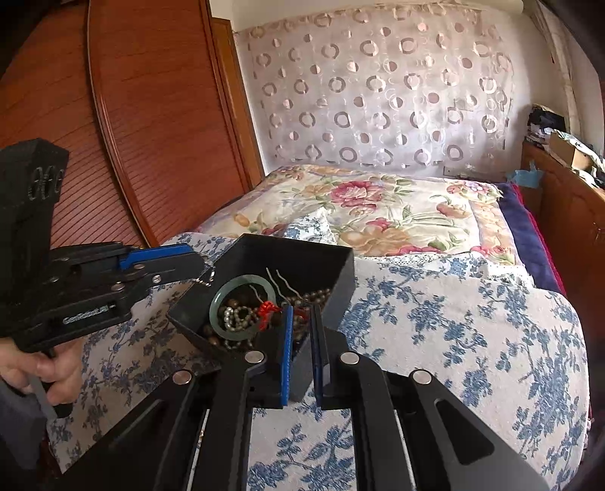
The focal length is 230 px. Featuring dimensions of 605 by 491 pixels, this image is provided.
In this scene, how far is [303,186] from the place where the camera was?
1.225 metres

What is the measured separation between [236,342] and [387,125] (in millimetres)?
1957

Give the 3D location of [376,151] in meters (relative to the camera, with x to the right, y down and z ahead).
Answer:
(0.642, -0.884, 1.773)

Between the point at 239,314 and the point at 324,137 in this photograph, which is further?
the point at 324,137

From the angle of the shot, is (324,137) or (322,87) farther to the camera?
(324,137)

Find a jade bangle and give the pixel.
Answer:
(242, 308)

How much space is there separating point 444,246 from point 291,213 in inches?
25.23

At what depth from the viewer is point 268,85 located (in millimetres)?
1717

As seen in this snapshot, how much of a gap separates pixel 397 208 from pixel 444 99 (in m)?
1.257

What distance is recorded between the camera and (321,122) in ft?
5.930

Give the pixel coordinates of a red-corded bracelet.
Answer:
[269,310]

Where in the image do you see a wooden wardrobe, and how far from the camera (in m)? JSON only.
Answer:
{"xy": [132, 132], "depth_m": 0.649}

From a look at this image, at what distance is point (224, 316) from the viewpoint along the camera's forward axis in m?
0.220

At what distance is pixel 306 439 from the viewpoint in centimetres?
13.0

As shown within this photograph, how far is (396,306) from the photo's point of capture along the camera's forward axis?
0.209 metres

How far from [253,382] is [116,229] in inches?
38.01

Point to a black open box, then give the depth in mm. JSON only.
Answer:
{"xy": [303, 257], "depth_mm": 228}

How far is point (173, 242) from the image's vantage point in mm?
410

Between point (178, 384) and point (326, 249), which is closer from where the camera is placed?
point (178, 384)

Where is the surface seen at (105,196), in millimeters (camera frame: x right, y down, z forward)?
(-749, -223, 634)

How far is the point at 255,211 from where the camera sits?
1.007 meters
